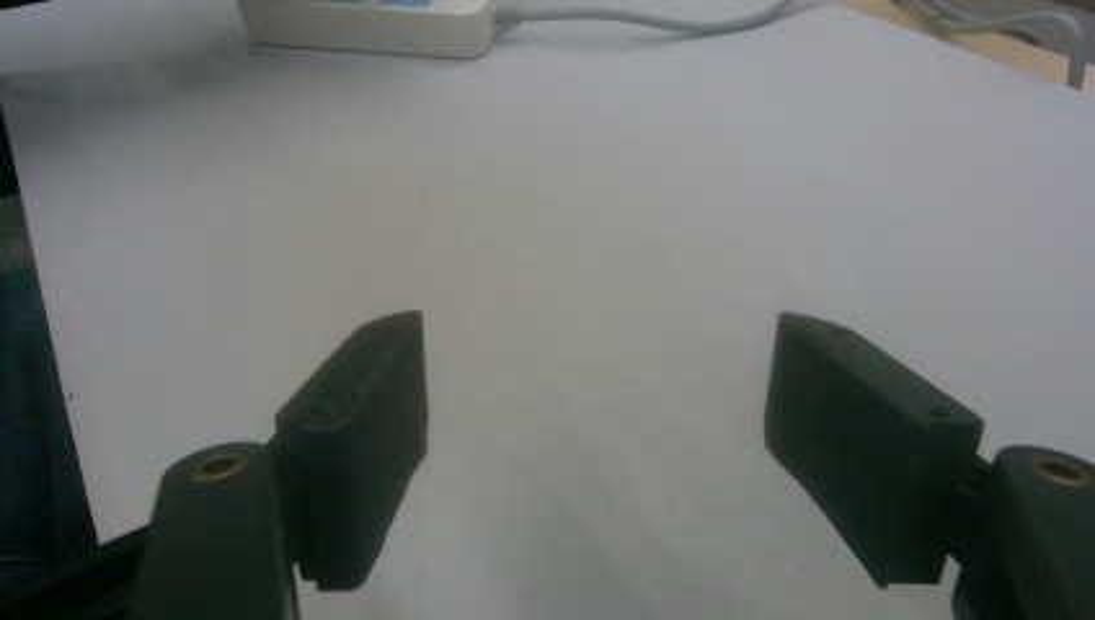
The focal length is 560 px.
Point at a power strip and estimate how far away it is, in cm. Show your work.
Location: (445, 29)
Opposite edges: (249, 28), (494, 28)
Apparent size = 494 - 249 = 245 px
True size ~ 16.4 cm
Depth = focal length * true size / apparent size = 560 * 16.4 / 245 = 37.5 cm
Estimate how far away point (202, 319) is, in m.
0.22
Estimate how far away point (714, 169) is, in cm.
27.7
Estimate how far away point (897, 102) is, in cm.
31.6
